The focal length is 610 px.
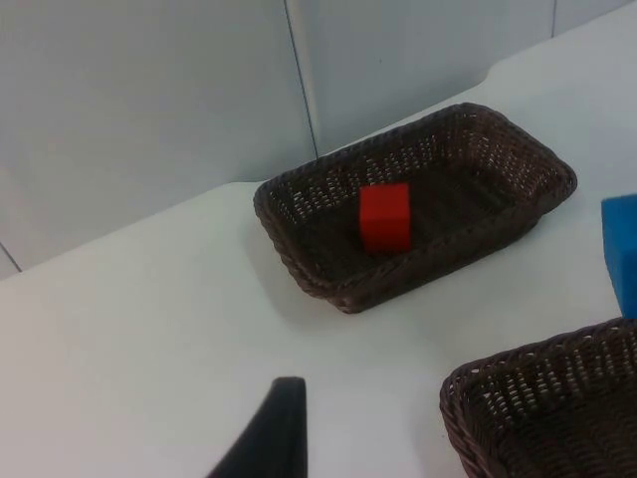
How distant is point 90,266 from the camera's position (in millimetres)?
721

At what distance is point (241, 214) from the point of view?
2.440ft

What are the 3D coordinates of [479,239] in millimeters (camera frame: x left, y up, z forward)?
(-148, 10, 574)

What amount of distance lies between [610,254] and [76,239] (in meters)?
0.605

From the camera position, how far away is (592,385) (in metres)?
0.493

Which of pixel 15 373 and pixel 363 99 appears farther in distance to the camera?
pixel 363 99

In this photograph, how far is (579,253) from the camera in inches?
24.17

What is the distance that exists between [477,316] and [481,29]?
45.3 cm

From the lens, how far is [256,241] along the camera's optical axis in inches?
27.76

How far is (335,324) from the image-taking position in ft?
1.972

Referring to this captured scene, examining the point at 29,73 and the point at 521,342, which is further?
the point at 29,73

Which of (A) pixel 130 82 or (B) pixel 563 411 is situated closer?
(B) pixel 563 411

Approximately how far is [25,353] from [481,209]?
1.652 ft

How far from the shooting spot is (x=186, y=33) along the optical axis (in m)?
0.654

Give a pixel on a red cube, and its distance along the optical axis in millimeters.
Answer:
[384, 215], 598 millimeters

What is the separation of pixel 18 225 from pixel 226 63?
0.977 feet

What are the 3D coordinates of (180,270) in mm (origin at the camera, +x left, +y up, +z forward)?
(160, -23, 692)

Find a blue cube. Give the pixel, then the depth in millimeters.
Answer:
(621, 250), 330 millimeters

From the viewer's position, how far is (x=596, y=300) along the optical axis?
22.48 inches
